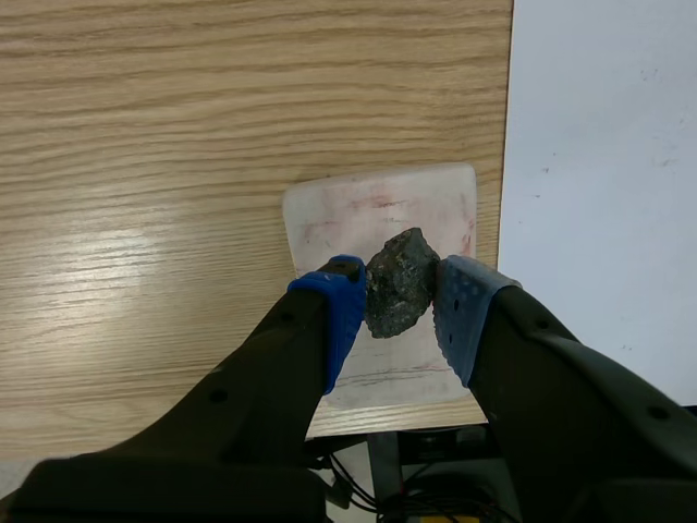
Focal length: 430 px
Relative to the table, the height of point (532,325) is 2.3 in.
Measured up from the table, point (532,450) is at 2.9 in.
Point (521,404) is 2.6 in above the table.
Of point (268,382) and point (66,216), point (268,382) is higher.
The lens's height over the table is 5.3 in.
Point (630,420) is 3.5 in above the table.
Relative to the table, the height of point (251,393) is 3.1 in.
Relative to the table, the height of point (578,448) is 3.3 in.
